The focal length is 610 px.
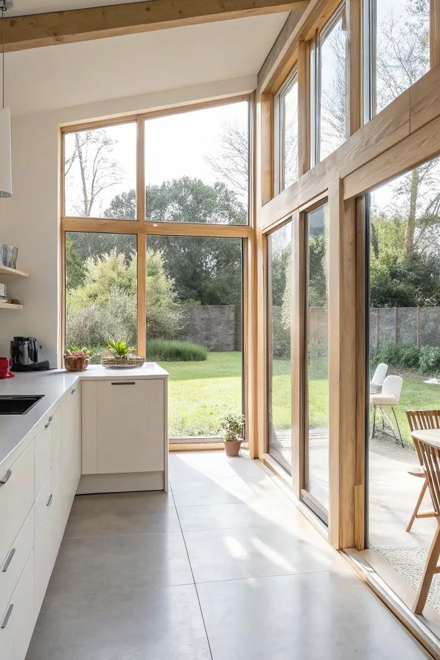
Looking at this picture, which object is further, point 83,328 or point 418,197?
point 83,328

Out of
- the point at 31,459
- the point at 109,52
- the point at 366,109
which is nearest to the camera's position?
the point at 31,459

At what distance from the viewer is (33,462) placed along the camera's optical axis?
8.49 feet

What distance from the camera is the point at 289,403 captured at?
4840 mm

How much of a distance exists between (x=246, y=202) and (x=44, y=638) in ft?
13.6

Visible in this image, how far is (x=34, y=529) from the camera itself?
2599mm

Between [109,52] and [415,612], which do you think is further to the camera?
[109,52]

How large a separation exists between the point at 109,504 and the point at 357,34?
3.45 m

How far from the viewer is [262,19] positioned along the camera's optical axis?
4.33 m

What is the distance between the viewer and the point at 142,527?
13.0 feet

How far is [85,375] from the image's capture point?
4.66 meters

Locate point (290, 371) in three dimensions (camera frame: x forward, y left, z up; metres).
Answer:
(4.71, -0.54, -0.31)

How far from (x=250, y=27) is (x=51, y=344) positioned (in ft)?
9.77

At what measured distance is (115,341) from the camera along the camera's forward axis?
220 inches

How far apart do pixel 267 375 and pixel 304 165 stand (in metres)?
2.08

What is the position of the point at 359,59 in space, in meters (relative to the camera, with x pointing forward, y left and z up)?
(3.13, -0.74, 1.43)

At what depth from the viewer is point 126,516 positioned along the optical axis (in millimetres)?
4199

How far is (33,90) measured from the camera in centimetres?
458

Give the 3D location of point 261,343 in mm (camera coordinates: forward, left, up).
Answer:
(5587, -380, -114)

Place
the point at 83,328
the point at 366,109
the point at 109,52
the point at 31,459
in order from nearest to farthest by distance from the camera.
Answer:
the point at 31,459 → the point at 366,109 → the point at 109,52 → the point at 83,328

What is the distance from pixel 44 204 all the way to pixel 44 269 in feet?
1.81

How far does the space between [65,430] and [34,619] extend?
1.34 metres

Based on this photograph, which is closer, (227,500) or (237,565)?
(237,565)
